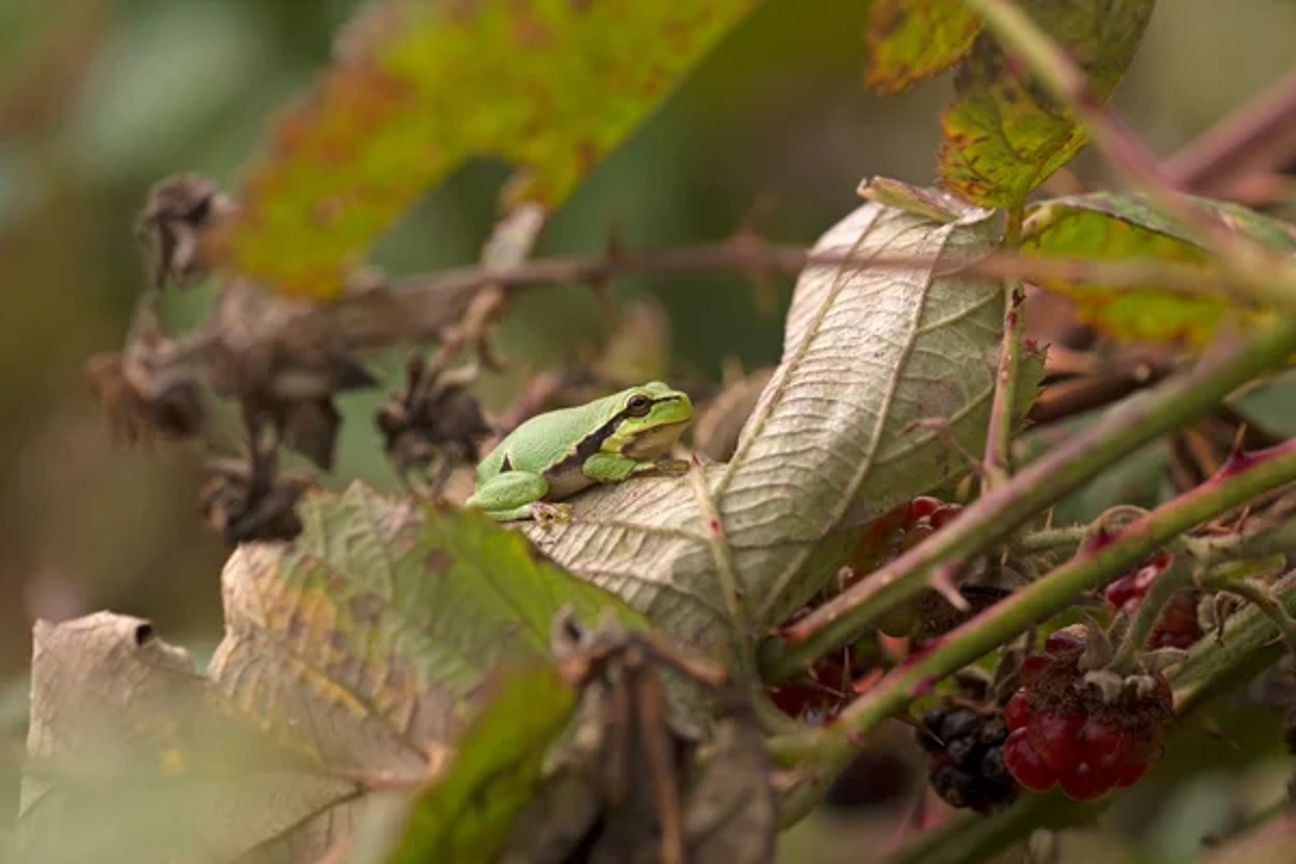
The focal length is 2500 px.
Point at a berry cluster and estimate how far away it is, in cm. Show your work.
Position in the image: (1081, 726)
Edges: (1005, 709), (1161, 741)
Apparent span = sqrt((1161 - 1005)^2 + (741 - 709)^2) = 159 px
Actual span ≈ 2.2 cm
Depth = focal length * actual span / apparent span = 2500 * 2.2 / 159 = 34.6 cm
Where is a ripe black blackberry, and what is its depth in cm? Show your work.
Position in the image: (966, 757)
Edges: (940, 705), (994, 808)
Apparent span = sqrt((994 - 940)^2 + (808 - 705)^2) = 116 px
Actual span ≈ 1.7 cm
Depth = focal length * actual span / apparent span = 2500 * 1.7 / 116 = 36.6 cm
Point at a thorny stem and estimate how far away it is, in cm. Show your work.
Position in the image: (746, 253)
Edges: (176, 357), (1221, 271)
Apparent span = sqrt((1221 - 176)^2 + (357 - 271)^2) = 1049 px
Actual span ≈ 13.0 cm
Depth = focal length * actual span / apparent span = 2500 * 13.0 / 1049 = 31.0 cm
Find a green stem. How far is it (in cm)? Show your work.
Position in the image: (1005, 368)
Edges: (996, 484), (1020, 206)
Apparent span = sqrt((1020 - 996)^2 + (484 - 206)^2) = 279 px
Actual span ≈ 3.7 cm
Depth = focal length * actual span / apparent span = 2500 * 3.7 / 279 = 33.2 cm
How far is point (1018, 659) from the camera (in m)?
0.37
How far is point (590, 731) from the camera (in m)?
0.30
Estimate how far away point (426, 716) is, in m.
0.32
